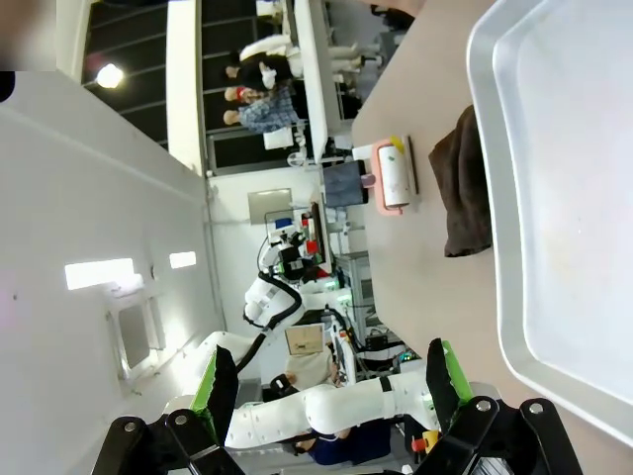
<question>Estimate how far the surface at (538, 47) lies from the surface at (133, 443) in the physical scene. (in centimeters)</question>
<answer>approx. 36.9cm</answer>
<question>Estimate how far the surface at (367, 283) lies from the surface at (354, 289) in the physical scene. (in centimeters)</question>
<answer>approx. 10.7cm</answer>
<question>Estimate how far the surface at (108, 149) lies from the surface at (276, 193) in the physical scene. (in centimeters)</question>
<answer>approx. 332.9cm</answer>
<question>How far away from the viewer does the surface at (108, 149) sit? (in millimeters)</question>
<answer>approx. 2788mm</answer>
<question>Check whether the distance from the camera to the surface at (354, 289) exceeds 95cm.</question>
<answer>yes</answer>
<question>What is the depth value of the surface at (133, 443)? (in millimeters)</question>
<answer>approx. 79mm</answer>
